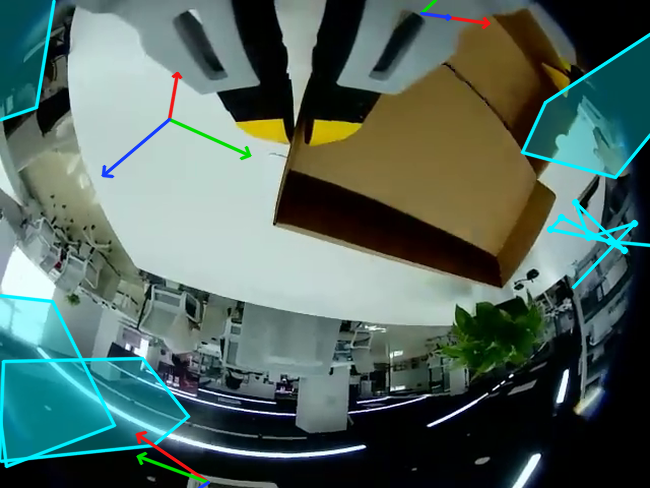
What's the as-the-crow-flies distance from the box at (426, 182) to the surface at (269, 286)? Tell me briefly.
54.2 centimetres

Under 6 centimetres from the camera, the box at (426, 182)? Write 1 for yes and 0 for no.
0

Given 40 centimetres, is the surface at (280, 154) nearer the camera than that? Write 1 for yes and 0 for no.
1

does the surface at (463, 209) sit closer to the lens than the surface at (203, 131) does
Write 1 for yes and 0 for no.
1

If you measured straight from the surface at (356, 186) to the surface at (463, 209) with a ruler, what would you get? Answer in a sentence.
It's about 11.1 centimetres.

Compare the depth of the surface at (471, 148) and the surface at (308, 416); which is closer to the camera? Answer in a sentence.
That would be the surface at (471, 148).

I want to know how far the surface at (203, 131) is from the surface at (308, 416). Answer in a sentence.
It comes to 541.5 centimetres.

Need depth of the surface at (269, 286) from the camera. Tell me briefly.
Close to 61.4 centimetres.

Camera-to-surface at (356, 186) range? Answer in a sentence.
It's 15.1 centimetres away.

